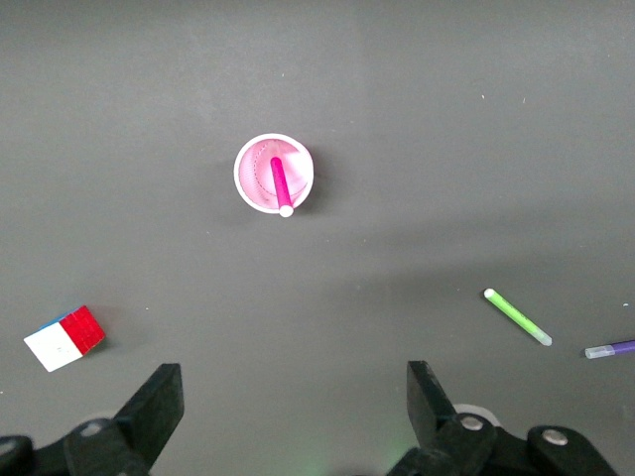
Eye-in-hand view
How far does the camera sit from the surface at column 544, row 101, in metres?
0.502
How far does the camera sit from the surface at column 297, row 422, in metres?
0.634
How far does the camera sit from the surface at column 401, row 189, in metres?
0.533
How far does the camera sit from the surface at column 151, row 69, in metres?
0.498
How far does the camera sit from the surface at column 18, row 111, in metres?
0.513
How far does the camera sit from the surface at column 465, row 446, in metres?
0.095
